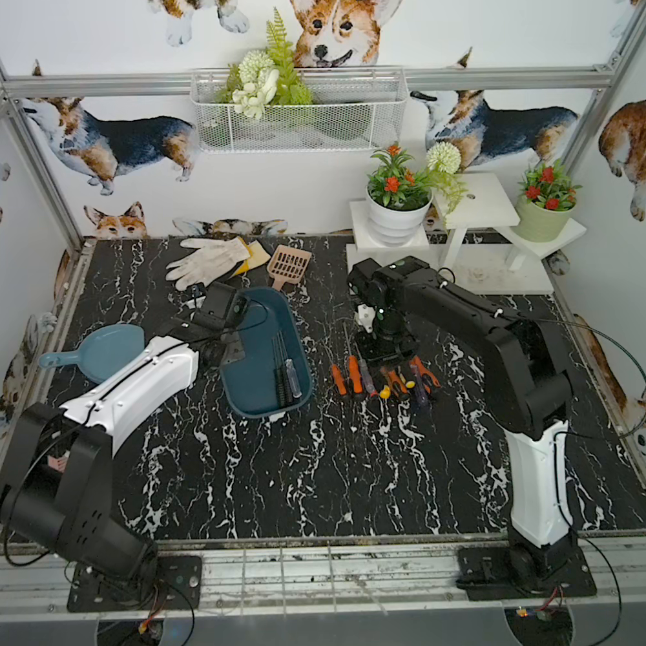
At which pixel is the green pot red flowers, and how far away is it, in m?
(546, 205), 0.939 m
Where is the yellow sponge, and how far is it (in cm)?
(256, 254), 119.2 cm
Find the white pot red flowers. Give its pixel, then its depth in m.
(398, 197), 0.889 m
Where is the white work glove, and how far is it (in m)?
(214, 256), 1.176 m
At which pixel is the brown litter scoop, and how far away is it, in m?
(291, 265), 1.182 m
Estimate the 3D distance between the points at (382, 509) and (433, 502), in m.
0.089
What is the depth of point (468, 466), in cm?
87.0
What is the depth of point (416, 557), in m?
0.787
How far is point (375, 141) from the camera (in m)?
0.922
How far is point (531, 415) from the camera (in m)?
0.552
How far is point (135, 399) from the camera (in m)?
0.520
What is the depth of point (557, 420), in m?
0.594
